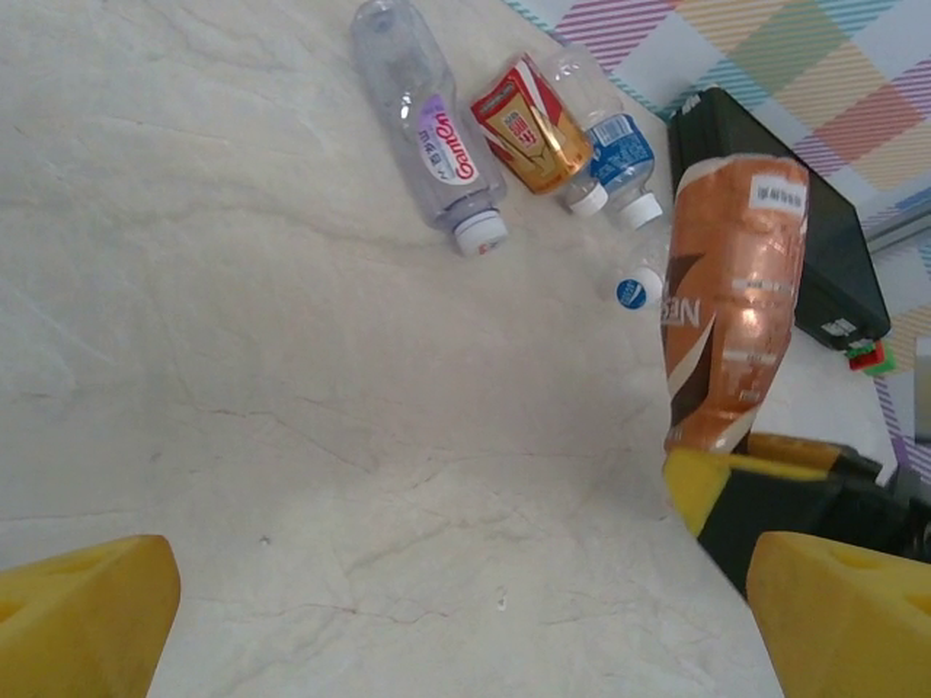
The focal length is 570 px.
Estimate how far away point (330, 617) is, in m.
0.263
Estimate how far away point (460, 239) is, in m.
0.368
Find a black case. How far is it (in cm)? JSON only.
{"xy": [841, 311], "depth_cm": 61.5}
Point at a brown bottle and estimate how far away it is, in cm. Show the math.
Pixel: (742, 204)
Edge pixels: (710, 450), (749, 155)
Size in the image = sqrt((749 - 710)^2 + (450 - 155)^2) = 298 px
True size: about 12.8 cm
Depth = focal length * true size / size in the image = 570 * 12.8 / 298 = 24.5 cm
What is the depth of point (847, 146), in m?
0.725
